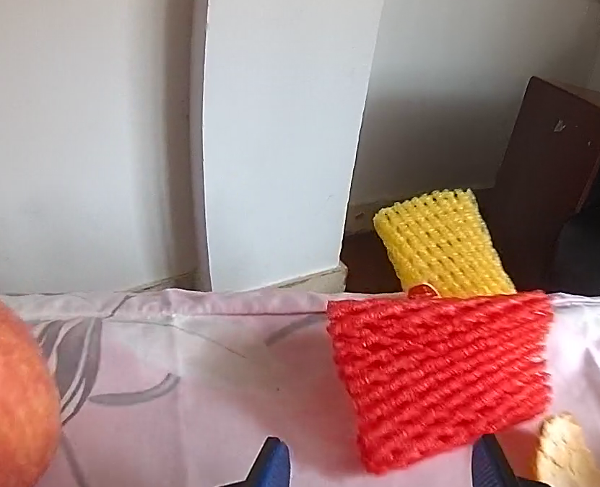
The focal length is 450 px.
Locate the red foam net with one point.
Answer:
(442, 376)

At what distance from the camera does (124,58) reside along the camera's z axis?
0.615 meters

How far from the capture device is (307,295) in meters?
0.206

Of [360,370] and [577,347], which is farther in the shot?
[577,347]

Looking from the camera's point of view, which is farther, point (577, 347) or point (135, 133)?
point (135, 133)

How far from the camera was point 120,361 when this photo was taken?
0.178 metres

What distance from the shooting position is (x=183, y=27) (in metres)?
0.627

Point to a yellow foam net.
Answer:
(442, 242)

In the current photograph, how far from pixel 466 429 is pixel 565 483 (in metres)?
0.050

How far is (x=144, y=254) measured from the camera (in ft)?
2.690

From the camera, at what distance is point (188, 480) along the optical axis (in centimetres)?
14.3

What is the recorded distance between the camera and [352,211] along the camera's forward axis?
1.146m

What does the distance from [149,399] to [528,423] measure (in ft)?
0.538

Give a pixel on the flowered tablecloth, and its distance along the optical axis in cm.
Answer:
(157,423), 16.1 cm

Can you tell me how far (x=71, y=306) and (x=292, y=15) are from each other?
535 mm

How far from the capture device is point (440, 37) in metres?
0.968

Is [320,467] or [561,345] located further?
[561,345]

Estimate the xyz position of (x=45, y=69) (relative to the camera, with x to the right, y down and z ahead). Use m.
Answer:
(-0.394, -0.280, 0.562)

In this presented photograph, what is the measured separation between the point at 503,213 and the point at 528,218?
61mm

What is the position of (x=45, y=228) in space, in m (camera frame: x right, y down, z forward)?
(-0.449, -0.048, 0.695)
